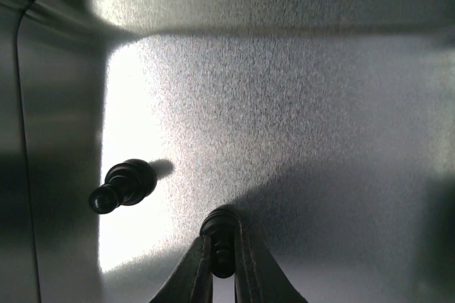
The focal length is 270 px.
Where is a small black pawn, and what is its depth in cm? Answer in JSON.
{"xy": [131, 180], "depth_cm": 9.2}
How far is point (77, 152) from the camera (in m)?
0.099
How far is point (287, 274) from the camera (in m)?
0.103
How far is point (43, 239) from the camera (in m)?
0.104
